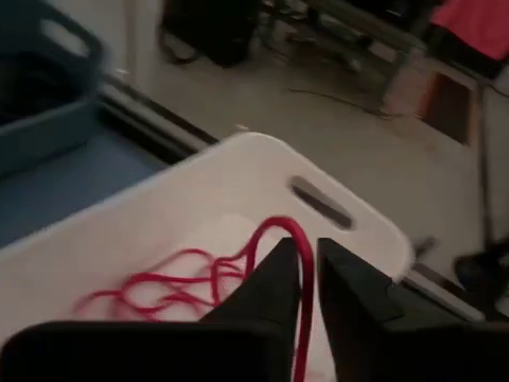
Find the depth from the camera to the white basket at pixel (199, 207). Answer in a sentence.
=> The z-distance from the camera to the white basket at pixel (199, 207) is 25.1 cm.
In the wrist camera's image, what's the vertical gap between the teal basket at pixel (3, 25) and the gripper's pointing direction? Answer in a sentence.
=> In the gripper's frame, the teal basket at pixel (3, 25) sits relative to its pointing line, up or down, at 8.6 cm up.
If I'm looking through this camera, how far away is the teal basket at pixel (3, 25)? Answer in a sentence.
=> The teal basket at pixel (3, 25) sits 28.5 cm from the camera.
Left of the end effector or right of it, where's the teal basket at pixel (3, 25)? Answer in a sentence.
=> In this image, the teal basket at pixel (3, 25) sits on the gripper's left.
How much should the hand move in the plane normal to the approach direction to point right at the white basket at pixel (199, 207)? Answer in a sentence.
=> Aligning the claw with the white basket at pixel (199, 207) in the end effector's frame takes 6.7 cm left and 4.2 cm down.
